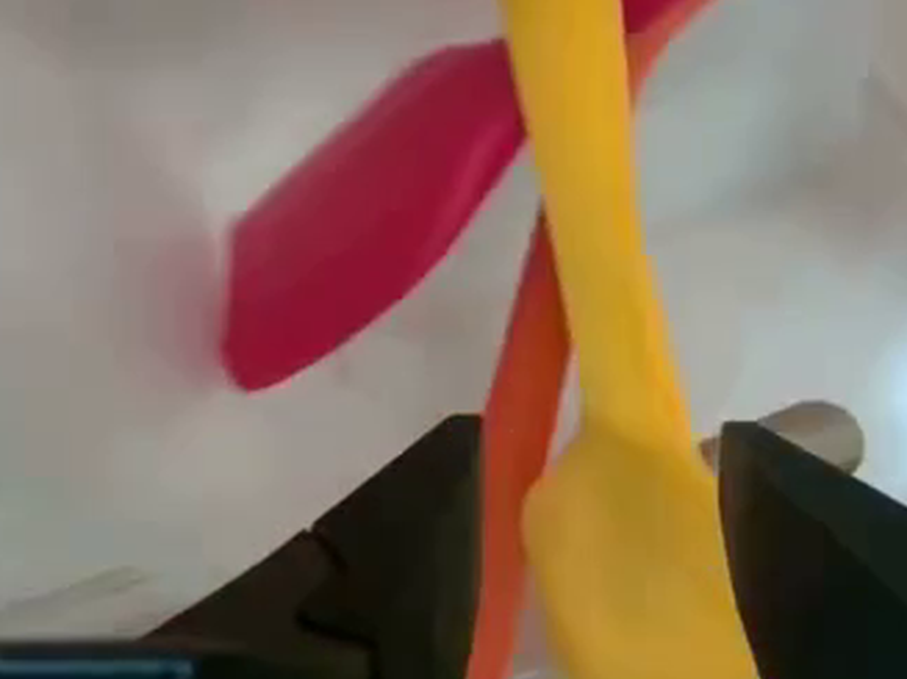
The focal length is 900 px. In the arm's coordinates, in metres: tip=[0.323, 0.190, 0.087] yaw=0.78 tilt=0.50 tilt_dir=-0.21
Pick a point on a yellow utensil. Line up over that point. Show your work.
Yellow utensil: at (594, 367)
Going straight down, the gripper lands at: (553, 366)
Offset right in the image ≈ 0.005 m
Offset up in the image ≈ 0.004 m
Image right, in the arm's axes = (cos(yaw), sin(yaw)) = (cos(0.78), sin(0.78)) = (0.711, 0.703)
Image up, in the arm's axes = (-sin(yaw), cos(yaw)) = (-0.703, 0.711)
Move = offset right × image right + offset up × image up = 0.005 × (0.711, 0.703) + 0.004 × (-0.703, 0.711) = (0.001, 0.006) m
Goal = tip + move = (0.323, 0.190) + (0.001, 0.006) = (0.324, 0.196) m
Distance to move = √(0.001² + 0.006²) = 0.006 m
Already lined up (within 0.02 m)? 0.006 < 0.02, so yes
